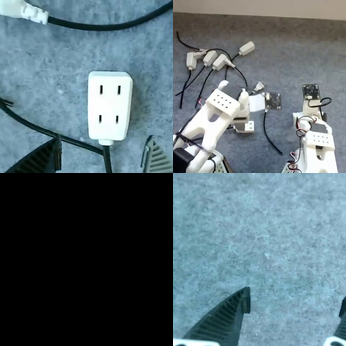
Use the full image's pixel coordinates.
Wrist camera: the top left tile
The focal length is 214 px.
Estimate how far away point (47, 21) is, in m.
0.140
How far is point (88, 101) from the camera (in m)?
0.154
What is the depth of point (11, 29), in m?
0.149
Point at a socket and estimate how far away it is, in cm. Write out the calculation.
Position in the image: (110, 106)
Edges: (87, 108), (130, 108)
Span in the image = 130 - 87 = 43 px
Real span: about 3.0 cm
Depth = focal length * real span / span in the image = 214 * 3.0 / 43 = 14.9 cm
